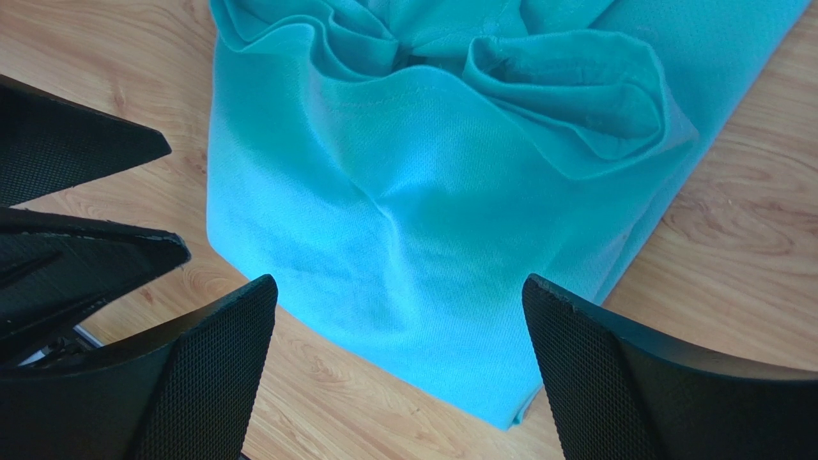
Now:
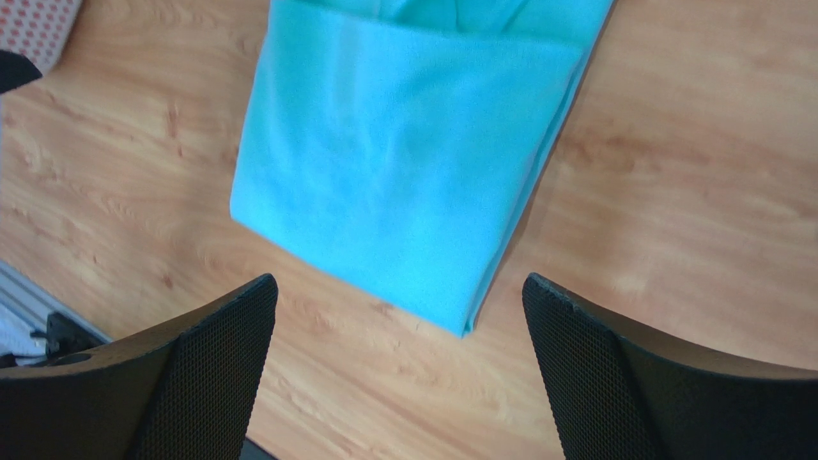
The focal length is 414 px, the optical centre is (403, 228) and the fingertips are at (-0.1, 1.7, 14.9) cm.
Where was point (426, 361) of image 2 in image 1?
[451, 433]
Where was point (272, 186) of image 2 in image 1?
[254, 229]
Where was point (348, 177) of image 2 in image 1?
[355, 236]
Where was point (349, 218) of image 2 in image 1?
[359, 288]
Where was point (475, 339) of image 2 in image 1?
[520, 427]
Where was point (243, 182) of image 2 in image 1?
[217, 214]
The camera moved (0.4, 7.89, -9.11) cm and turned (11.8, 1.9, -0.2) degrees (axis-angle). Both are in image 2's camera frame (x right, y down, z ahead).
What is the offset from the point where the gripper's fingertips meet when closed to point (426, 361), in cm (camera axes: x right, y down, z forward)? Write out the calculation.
In image 1: (451, 433)
Lens distortion: small
Corrected for the turn = (451, 433) rotated by (-11.8, -1.9, 0.2) degrees = (442, 552)
Parallax in y = 552 - 361 = 191 px
Pixels from centre = 552 - 228 = 324 px
Depth = (focal length × move down - pixels from centre × move ahead) / parallax = (414 × 7.89 - 324 × (-9.11)) / 191 = (3266.46 - (-2951.64)) / 191 = 6218.1 / 191 = 32.6 cm
Right of the camera = (x - centre x) × depth / focal length = (426 - 403) × 32.6 / 414 = 1.8 cm
Down from the camera = (y - centre y) × depth / focal length = (361 - 228) × 32.6 / 414 = 10.5 cm
Offset = (right, down, depth) - fingertips = (1.8, 10.5, 32.6) - (-0.1, 1.7, 14.9) = (1.9, 8.8, 17.7) cm
Is that point where the fingertips would close? no
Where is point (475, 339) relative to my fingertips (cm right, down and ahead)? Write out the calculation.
In image 1: (520, 427)
Lens distortion: small
Corrected for the turn = (520, 427) rotated by (-11.8, -1.9, 0.2) degrees = (519, 543)
Parallax in y = 543 - 339 = 204 px
Pixels from centre = 543 - 228 = 315 px
Depth = (focal length × move down - pixels from centre × move ahead) / parallax = (414 × 7.89 - 315 × (-9.11)) / 204 = (3266.46 - (-2869.65)) / 204 = 6136.11 / 204 = 30.1 cm
Right of the camera = (x - centre x) × depth / focal length = (475 - 403) × 30.1 / 414 = 5.2 cm
Down from the camera = (y - centre y) × depth / focal length = (339 - 228) × 30.1 / 414 = 8.1 cm
Offset = (right, down, depth) - fingertips = (5.2, 8.1, 30.1) - (-0.1, 1.7, 14.9) = (5.3, 6.4, 15.2) cm
Is that point where the fingertips would close? no
